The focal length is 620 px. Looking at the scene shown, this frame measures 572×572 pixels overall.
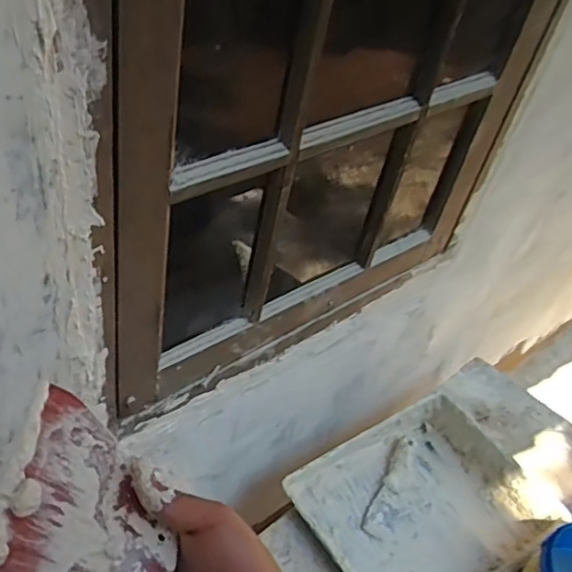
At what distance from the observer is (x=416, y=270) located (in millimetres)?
1018

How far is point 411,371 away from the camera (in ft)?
4.239

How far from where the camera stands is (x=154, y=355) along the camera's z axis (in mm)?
649

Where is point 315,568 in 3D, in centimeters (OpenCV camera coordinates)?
(4.3, 41.4, 87.6)

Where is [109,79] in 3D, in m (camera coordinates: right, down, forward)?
(-0.121, -0.139, 0.427)

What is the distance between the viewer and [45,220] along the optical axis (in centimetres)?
44.6

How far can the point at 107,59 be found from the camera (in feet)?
1.371

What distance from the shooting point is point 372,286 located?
90.8 cm

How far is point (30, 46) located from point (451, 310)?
98.7 centimetres

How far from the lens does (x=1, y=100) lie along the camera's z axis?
0.373m

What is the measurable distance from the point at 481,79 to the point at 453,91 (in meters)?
0.035

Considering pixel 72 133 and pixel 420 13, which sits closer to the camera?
pixel 72 133

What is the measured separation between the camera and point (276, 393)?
92.7 cm

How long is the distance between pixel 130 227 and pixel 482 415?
3.015 ft

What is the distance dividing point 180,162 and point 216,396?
0.357 metres

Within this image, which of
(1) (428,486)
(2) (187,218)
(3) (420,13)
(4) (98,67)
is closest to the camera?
(4) (98,67)

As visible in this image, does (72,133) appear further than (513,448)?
No

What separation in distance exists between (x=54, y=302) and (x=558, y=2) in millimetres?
708

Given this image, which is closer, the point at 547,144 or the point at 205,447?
the point at 205,447

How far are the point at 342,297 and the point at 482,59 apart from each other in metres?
0.339

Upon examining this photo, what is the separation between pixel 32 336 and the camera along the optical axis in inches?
19.53

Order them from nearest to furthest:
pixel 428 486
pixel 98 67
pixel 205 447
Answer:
1. pixel 98 67
2. pixel 205 447
3. pixel 428 486

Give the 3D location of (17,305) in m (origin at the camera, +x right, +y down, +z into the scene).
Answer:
(-0.212, 0.015, 0.466)
